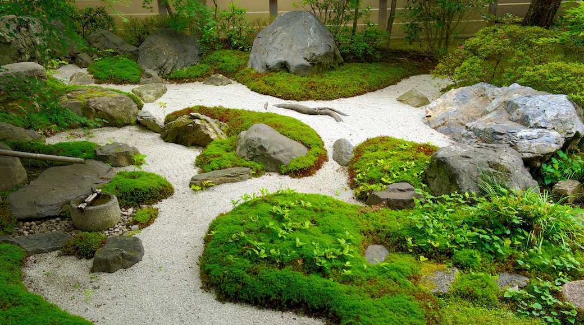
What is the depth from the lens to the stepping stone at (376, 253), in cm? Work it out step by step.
Opposite edges: (364, 253), (389, 253)
Real size parallel to the image plane ≈ 27.9 cm
Size in pixels = 389 - 364 = 25 px
Focal length ≈ 410 px
Distance = focal length * real size / size in pixels = 410 * 27.9 / 25 = 457.6 cm
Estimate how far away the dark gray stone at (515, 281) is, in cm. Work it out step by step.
Opposite edges: (497, 281), (529, 278)
Real size parallel to the image plane ≈ 33.3 cm
Size in pixels = sqrt((529 - 497)^2 + (281 - 278)^2) = 32 px
Distance = focal length * real size / size in pixels = 410 * 33.3 / 32 = 426.7 cm
